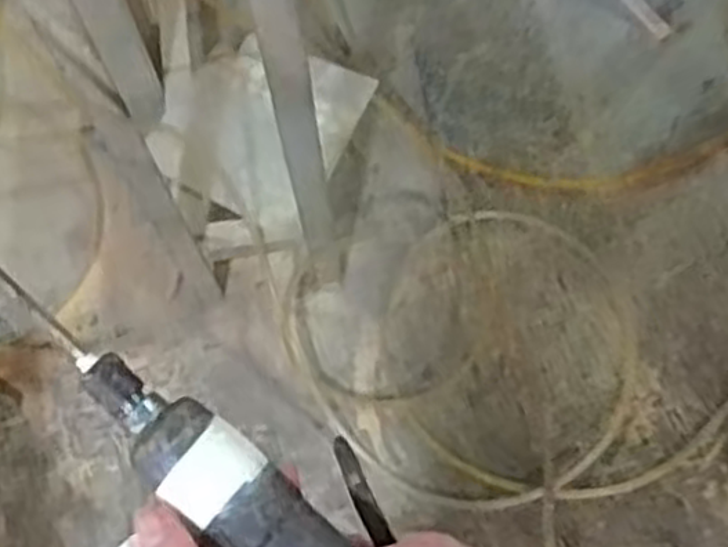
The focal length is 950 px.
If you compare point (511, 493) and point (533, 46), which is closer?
point (511, 493)

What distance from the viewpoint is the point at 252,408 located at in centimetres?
136.1

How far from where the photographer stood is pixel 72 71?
807mm

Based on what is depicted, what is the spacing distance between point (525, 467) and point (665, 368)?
248mm

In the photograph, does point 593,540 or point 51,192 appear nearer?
point 593,540

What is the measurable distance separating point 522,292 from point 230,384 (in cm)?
44.4

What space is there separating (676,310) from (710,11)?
52.1 centimetres

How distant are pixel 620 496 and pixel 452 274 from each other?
1.241 feet

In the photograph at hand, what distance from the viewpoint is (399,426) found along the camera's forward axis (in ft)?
4.457

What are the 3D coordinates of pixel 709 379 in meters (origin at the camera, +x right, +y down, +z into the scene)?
(0.491, 0.145, 1.372)

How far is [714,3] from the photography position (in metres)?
1.535

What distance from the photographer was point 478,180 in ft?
4.841

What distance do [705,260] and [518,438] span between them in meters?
0.389

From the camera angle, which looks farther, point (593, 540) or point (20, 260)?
point (20, 260)

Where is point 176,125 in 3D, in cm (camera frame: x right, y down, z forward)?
(-25.7, -20.6, 128.9)

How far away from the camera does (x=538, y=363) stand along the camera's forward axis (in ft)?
4.540

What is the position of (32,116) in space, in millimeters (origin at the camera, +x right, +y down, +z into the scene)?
(-523, -250, 1485)

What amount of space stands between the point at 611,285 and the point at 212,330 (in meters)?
0.593

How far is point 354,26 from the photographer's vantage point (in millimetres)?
1521

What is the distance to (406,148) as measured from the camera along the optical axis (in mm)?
1481

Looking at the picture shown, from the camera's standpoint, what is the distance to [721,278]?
1.410 meters
